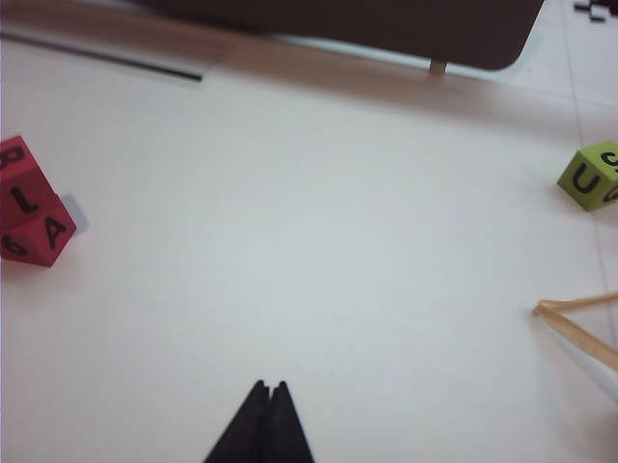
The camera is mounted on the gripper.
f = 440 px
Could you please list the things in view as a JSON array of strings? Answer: ["red lettered blocks", "green lettered block", "light brown bent strip", "dark object with a rounded corner", "black gripper tip", "pale tabletop"]
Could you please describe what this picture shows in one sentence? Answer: A pale tabletop is seen from above, with red lettered blocks on the left, a green lettered block and a light brown, bent strip on the right, a dark object along the top, and a black gripper tip at the bottom.
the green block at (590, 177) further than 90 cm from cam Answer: no
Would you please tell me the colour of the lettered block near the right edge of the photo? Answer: It is green.
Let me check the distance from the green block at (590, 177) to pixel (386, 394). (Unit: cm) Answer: 33.3
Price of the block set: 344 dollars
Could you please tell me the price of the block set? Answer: The block set costs 344 dollars.
